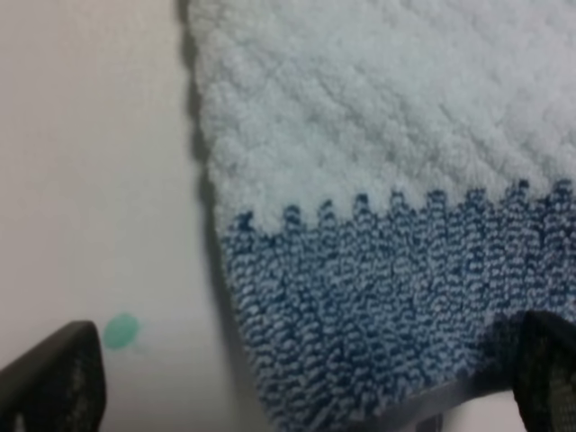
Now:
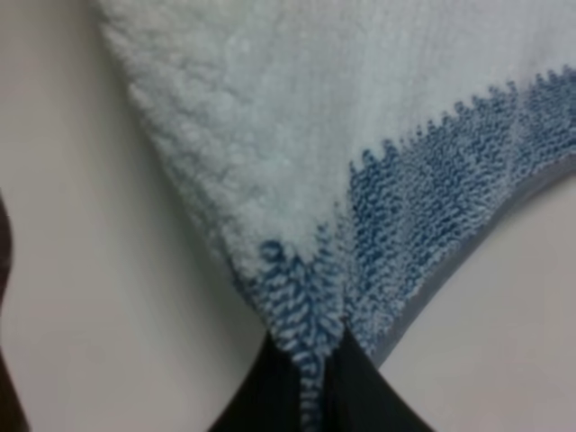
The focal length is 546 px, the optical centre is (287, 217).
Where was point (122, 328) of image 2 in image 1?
out of view
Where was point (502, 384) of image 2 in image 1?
out of view
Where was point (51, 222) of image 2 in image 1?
out of view
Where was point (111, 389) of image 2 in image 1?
out of view
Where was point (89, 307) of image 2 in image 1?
out of view
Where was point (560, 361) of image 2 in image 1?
out of view
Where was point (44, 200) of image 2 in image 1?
out of view
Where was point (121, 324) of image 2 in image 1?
out of view
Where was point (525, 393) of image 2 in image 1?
out of view
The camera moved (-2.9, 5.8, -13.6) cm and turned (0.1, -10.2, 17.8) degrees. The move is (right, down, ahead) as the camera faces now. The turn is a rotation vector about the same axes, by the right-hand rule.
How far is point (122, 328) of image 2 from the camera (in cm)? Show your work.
Match in image 1: out of view, so can't triangulate
Depth by eye: about 22.5 cm
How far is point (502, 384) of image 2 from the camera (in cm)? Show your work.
Match in image 1: out of view, so can't triangulate
Depth by eye: about 24.6 cm
